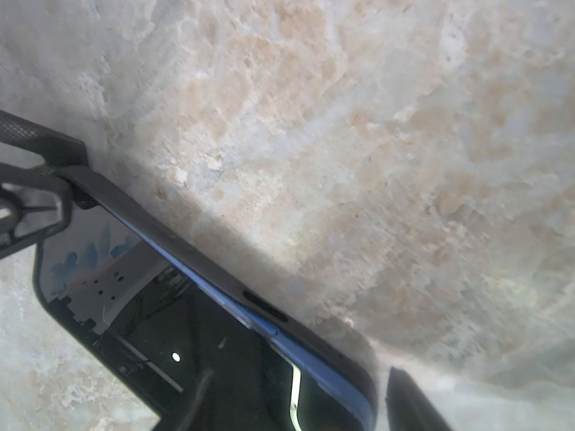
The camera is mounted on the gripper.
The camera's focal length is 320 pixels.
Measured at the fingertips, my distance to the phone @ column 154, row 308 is 2.7 in.
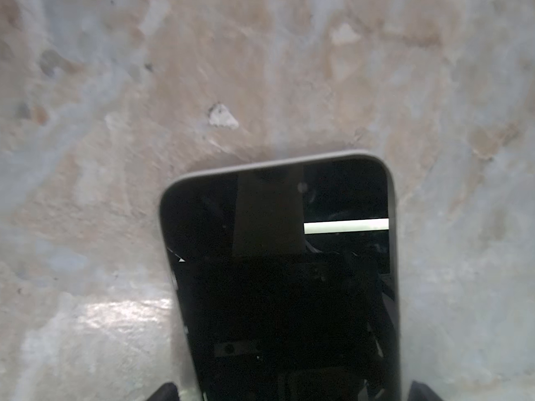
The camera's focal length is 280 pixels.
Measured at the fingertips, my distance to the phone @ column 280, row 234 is 2.1 in.
